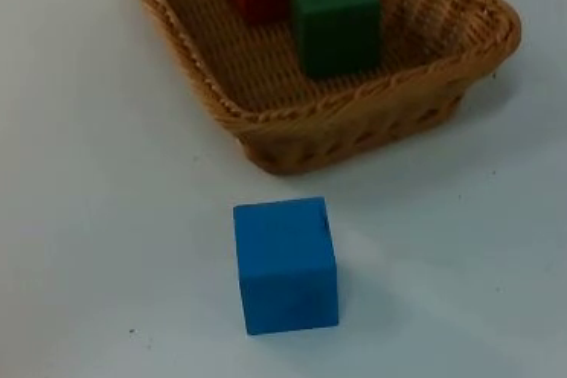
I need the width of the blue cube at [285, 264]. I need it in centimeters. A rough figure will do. 5
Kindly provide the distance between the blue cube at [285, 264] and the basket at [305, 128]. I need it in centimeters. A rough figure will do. 9
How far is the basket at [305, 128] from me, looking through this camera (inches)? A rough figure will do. 20
